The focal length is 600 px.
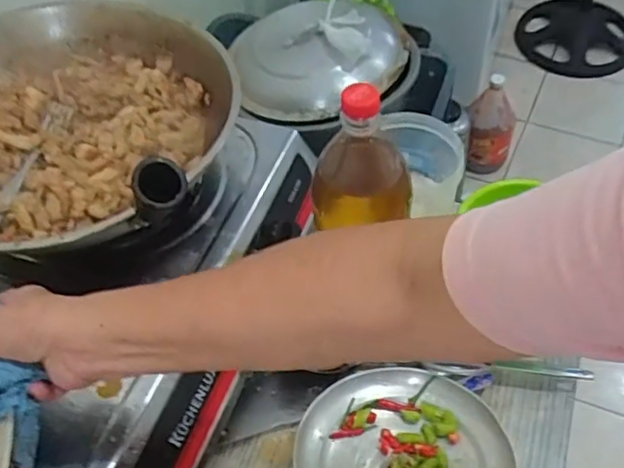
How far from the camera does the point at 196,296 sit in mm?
381

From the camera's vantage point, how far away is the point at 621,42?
2097 millimetres

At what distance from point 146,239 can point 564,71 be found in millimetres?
1738

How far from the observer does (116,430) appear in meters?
0.528

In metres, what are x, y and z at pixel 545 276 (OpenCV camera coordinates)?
(0.107, 0.020, 0.266)

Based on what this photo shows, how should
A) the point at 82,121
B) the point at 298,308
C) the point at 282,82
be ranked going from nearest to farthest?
the point at 298,308, the point at 82,121, the point at 282,82

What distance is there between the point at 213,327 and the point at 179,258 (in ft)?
0.950

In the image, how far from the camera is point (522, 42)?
204.7cm

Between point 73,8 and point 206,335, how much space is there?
1.638 feet

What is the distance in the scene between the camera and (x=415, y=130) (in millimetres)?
690

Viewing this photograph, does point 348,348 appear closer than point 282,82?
Yes

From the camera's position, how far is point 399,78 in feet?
3.125

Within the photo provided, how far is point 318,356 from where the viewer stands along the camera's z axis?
38.2 cm

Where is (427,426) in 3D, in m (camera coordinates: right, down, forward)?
(0.120, 0.199, 0.591)

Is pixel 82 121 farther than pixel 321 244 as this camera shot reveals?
Yes

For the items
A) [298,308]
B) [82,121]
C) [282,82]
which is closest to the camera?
[298,308]

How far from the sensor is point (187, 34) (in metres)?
0.716

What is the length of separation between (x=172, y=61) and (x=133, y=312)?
1.414ft

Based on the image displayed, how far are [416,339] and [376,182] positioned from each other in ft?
0.668

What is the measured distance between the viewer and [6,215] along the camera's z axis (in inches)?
23.38

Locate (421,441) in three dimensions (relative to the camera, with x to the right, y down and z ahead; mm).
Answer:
(111, 211, 578)

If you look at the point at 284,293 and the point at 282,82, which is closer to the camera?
the point at 284,293

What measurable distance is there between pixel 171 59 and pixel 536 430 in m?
0.593
